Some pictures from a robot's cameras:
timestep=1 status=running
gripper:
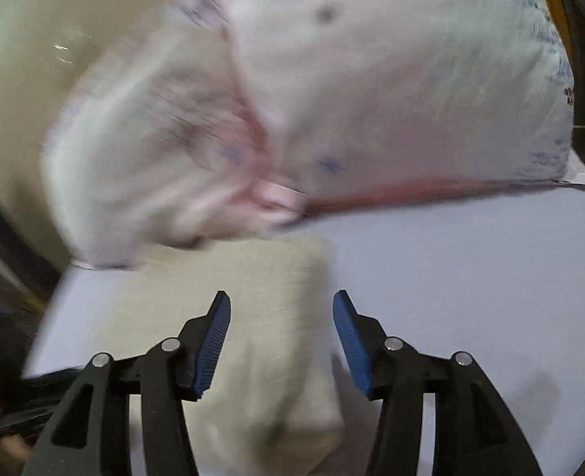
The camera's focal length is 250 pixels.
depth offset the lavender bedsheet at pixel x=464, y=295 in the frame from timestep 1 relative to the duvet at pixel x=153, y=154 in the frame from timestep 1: -12.5cm.
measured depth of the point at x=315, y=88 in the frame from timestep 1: 22.5cm.
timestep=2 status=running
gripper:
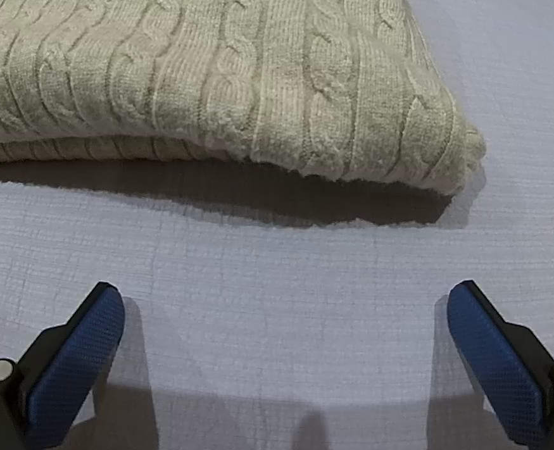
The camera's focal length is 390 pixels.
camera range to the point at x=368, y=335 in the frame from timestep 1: 8.7cm.
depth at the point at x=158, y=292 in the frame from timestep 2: 11.7cm.
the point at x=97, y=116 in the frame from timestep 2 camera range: 11.1cm.
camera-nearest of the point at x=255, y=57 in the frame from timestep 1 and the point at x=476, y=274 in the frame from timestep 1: The point at x=476, y=274 in the frame from timestep 1.
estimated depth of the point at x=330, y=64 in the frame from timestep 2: 10.5cm.
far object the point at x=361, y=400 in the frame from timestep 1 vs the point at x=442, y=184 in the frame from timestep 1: The point at x=442, y=184 in the frame from timestep 1.
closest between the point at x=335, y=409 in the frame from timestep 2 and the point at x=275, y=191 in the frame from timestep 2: The point at x=335, y=409 in the frame from timestep 2.
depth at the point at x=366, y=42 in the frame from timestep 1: 17.5cm.
